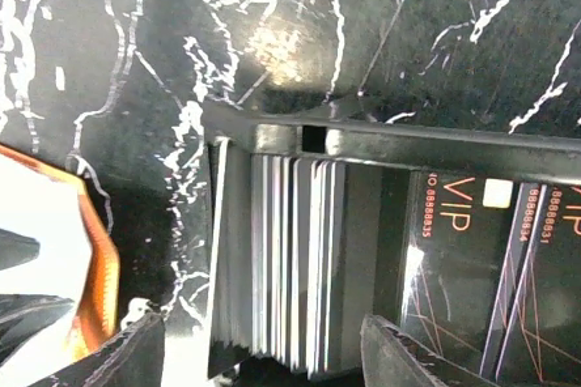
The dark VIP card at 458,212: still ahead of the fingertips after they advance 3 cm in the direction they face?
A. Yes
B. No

A. Yes

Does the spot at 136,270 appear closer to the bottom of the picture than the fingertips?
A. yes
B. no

B. no

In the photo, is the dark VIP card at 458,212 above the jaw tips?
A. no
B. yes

B. yes

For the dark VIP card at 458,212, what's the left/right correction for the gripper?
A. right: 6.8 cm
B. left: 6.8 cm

A. right: 6.8 cm

